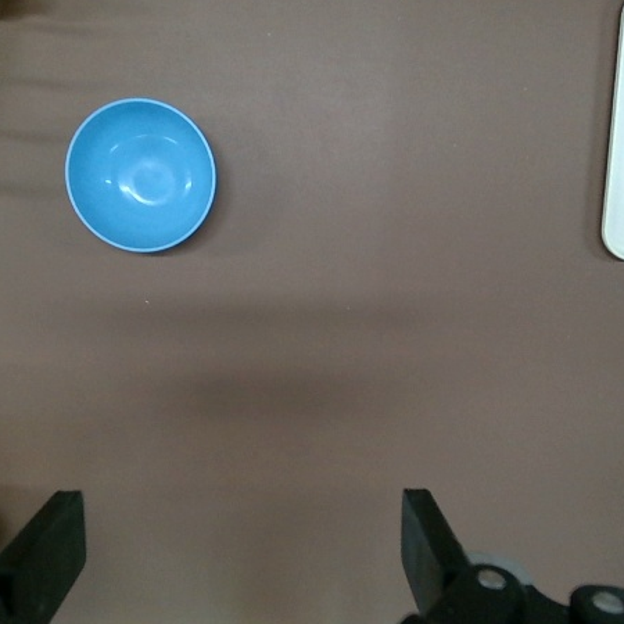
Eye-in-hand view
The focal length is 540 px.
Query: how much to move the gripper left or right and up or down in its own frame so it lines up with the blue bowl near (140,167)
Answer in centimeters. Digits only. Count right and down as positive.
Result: (-12.4, -15.6)
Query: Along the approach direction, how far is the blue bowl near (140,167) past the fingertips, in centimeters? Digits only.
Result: 36.8
